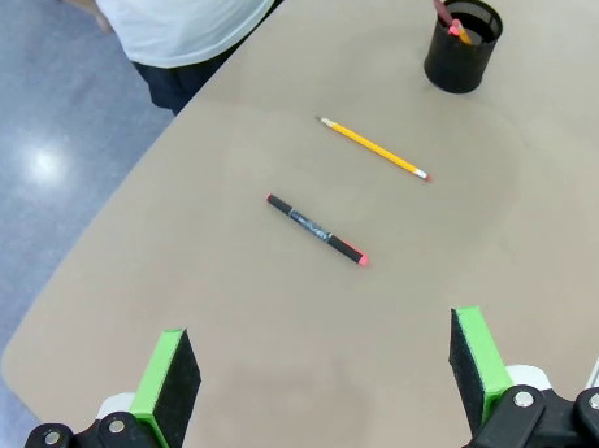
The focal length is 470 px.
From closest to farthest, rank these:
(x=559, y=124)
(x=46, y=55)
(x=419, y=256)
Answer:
(x=419, y=256) → (x=559, y=124) → (x=46, y=55)

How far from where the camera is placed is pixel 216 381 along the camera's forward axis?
0.481 metres

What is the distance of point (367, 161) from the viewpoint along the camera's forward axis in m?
0.554

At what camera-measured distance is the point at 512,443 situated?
8.4 centimetres

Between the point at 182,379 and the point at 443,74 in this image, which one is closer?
the point at 182,379

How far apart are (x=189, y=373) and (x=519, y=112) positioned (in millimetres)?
572

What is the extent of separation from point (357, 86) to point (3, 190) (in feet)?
5.414

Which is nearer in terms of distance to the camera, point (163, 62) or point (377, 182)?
point (377, 182)

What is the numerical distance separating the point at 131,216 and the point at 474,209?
16.16 inches

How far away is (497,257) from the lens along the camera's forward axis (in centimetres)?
50.7

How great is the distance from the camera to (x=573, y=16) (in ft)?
2.037

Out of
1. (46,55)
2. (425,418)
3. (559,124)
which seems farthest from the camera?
(46,55)

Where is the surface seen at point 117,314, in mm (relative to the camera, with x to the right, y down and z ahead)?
(-210, 106, 510)

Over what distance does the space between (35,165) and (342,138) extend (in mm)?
1562

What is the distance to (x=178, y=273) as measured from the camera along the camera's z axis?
523 millimetres

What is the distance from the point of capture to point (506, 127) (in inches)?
22.02

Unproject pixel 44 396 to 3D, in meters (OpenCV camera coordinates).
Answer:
(-0.303, 0.208, 0.480)

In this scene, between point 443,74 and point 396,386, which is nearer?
point 396,386

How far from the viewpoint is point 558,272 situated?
495 millimetres

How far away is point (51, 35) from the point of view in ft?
6.211

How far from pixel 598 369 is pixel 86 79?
1.978m

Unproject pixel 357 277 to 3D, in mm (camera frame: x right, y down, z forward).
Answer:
(64, 58, 510)

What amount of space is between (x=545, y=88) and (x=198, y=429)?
0.617m
